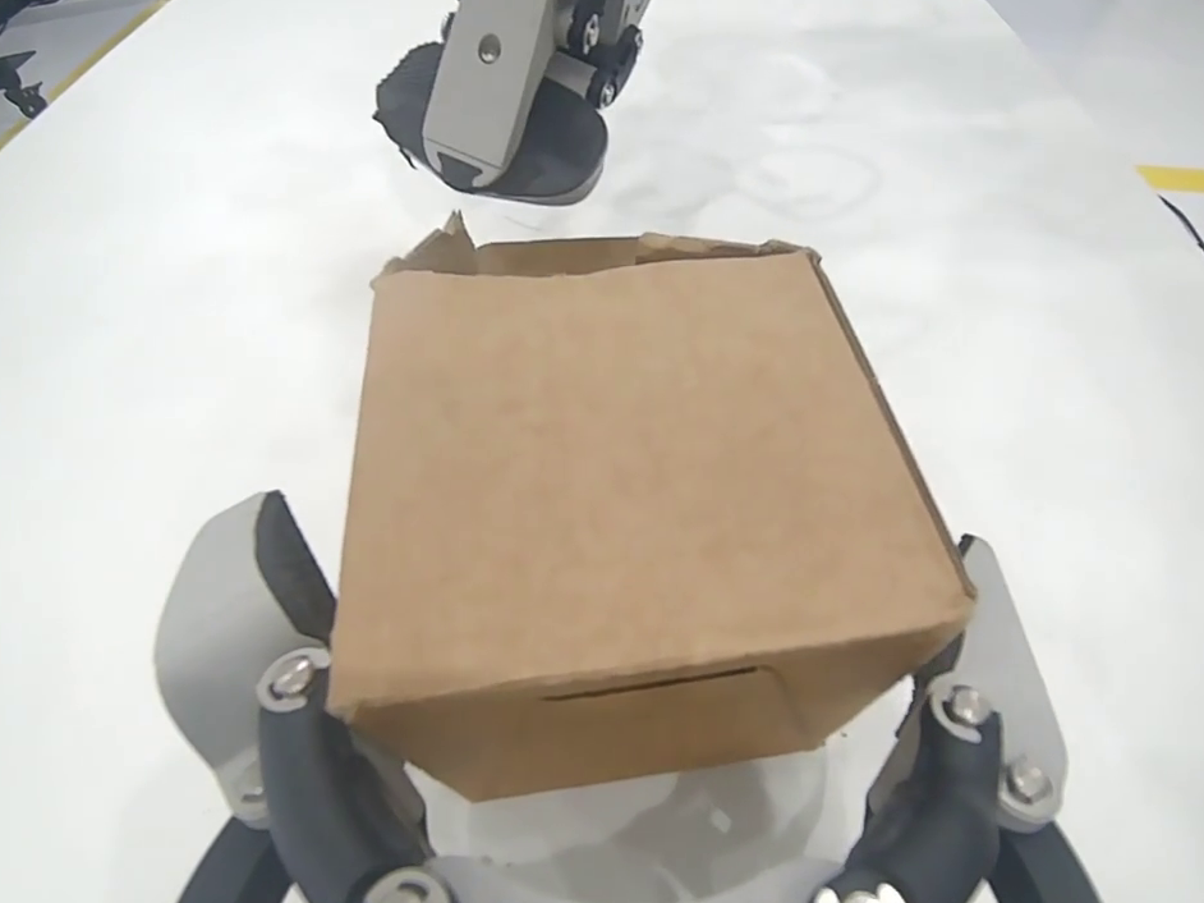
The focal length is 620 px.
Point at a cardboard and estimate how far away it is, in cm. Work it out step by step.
Location: (644, 526)
Endpoints: (351, 497), (954, 551)
Span in pixels = sqrt((954 - 351)^2 + (551 - 497)^2) = 605 px
Physical span: about 8.6 cm
Distance = focal length * physical span / span in pixels = 620 * 8.6 / 605 = 8.8 cm
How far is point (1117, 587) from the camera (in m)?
0.168
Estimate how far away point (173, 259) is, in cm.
24.2
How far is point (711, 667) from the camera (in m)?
0.077
